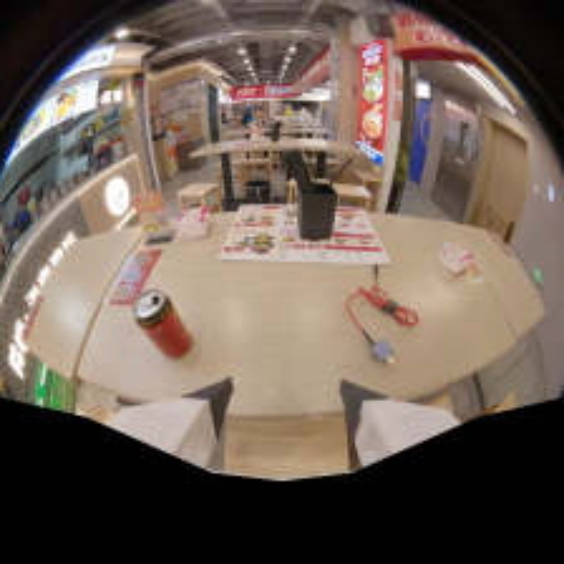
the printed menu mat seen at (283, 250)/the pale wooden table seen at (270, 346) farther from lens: printed menu mat
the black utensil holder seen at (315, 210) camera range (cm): 51
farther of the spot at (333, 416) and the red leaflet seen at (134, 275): red leaflet seen at (134, 275)
